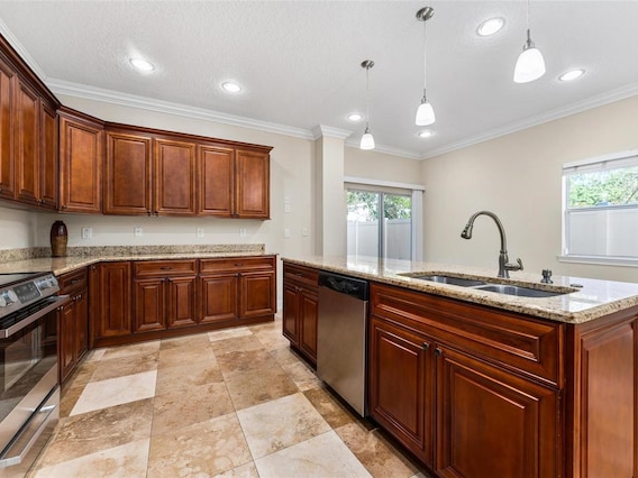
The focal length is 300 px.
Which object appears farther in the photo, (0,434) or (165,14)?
(165,14)

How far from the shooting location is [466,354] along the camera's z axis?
1187 mm

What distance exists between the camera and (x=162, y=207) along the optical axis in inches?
139

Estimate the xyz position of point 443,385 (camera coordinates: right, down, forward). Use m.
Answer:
(0.53, 0.63, 1.28)

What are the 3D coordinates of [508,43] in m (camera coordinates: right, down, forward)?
(1.57, -1.62, 2.45)

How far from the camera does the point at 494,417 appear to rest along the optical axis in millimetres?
1077

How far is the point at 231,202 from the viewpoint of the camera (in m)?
3.89

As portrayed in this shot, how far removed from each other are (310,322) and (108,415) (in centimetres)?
143

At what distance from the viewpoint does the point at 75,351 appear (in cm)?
250

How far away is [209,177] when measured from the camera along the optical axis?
148 inches

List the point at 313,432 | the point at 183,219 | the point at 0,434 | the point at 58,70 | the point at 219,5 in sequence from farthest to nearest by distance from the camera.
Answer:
the point at 183,219
the point at 58,70
the point at 219,5
the point at 313,432
the point at 0,434

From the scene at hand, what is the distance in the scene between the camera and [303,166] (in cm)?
467

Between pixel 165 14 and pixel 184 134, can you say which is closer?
pixel 165 14

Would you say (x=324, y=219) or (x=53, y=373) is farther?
(x=324, y=219)

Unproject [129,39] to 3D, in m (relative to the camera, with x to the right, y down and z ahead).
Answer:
(-1.53, -1.62, 2.54)

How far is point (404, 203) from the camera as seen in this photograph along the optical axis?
582 cm

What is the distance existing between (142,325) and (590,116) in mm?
5539

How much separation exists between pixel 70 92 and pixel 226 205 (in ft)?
6.37

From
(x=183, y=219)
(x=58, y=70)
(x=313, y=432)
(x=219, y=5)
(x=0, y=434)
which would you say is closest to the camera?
(x=0, y=434)

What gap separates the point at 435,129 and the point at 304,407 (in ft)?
13.7

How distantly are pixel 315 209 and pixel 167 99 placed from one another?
2344mm

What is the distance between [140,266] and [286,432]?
2.32 m

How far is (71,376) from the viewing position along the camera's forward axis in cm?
246
